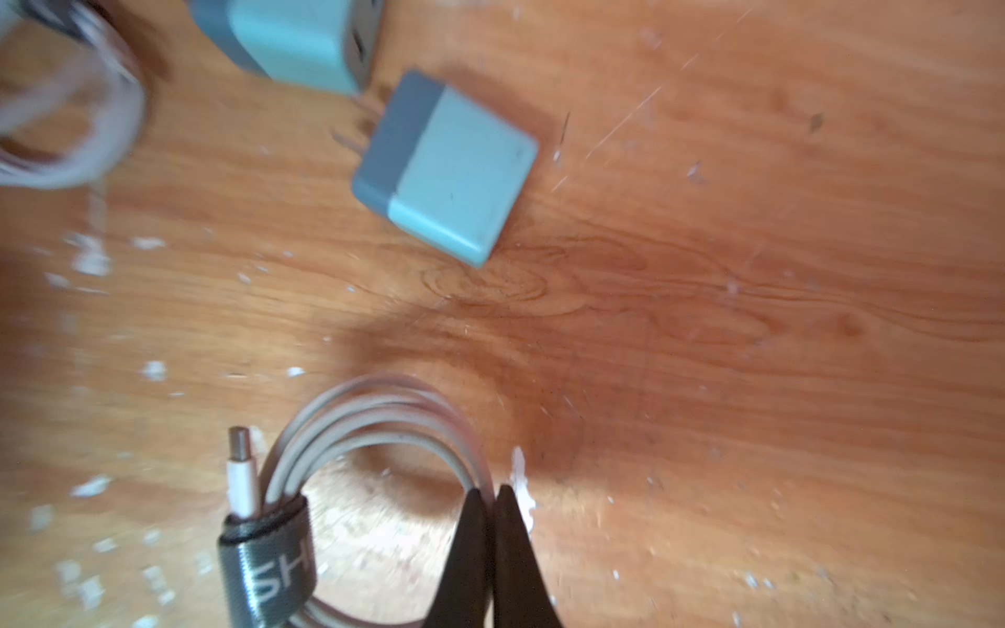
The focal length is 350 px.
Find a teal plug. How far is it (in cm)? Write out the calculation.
Location: (448, 160)
Opposite edges: (375, 132), (513, 203)
Span in pixels = √((513 − 375)² + (203 − 132)²) = 155 px
True span ≈ 4.6 cm
Distance from the camera = focal length × true span ÷ span in pixels = 350 × 4.6 ÷ 155 = 10.4 cm
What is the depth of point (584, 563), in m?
0.134
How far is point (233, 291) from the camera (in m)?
0.131
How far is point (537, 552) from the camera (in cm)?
13.3
